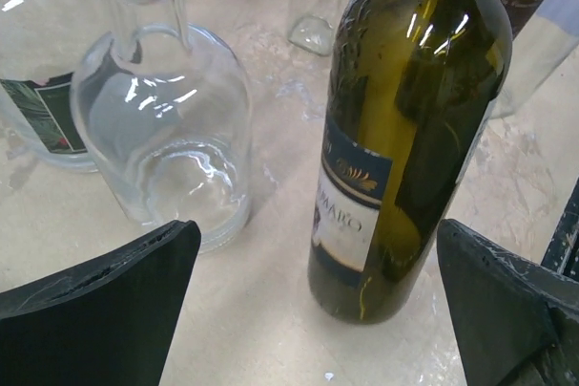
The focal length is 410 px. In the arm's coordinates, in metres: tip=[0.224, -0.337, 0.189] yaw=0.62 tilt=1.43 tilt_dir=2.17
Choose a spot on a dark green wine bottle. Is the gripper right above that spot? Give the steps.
Dark green wine bottle: at (423, 41)
Spot straight below the gripper: (280, 332)
Offset right in the image ≈ 0.029 m
Offset up in the image ≈ 0.051 m
Image right, in the arm's axes = (cos(yaw), sin(yaw)) = (cos(0.62), sin(0.62)) = (0.814, 0.581)
Image up, in the arm's axes = (-sin(yaw), cos(yaw)) = (-0.581, 0.814)
Move = offset right × image right + offset up × image up = 0.029 × (0.814, 0.581) + 0.051 × (-0.581, 0.814) = (-0.006, 0.058) m
Goal = tip + move = (0.224, -0.337) + (-0.006, 0.058) = (0.218, -0.279) m
Distance to move = √((-0.006)² + 0.058²) = 0.058 m
Lined up (within 0.02 m)? 0.058 ≥ 0.02, so no
